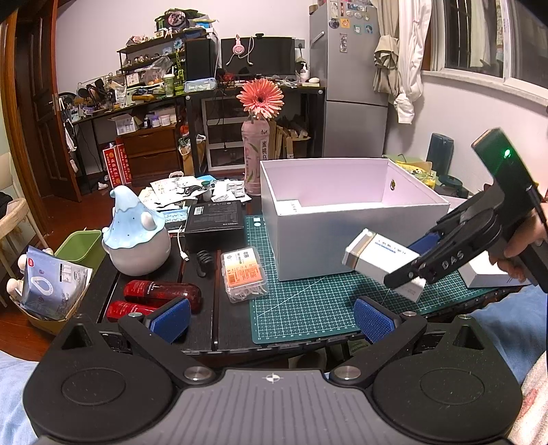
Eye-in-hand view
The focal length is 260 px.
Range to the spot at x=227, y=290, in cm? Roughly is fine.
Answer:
32 centimeters
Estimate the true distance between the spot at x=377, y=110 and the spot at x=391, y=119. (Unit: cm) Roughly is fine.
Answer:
15 centimeters
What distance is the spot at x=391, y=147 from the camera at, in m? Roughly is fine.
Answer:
1.75 meters
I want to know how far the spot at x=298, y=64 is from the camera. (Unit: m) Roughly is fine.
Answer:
1.73 meters
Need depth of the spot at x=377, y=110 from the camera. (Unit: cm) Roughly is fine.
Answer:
158 centimeters
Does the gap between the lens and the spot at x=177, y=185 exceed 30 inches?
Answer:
Nope
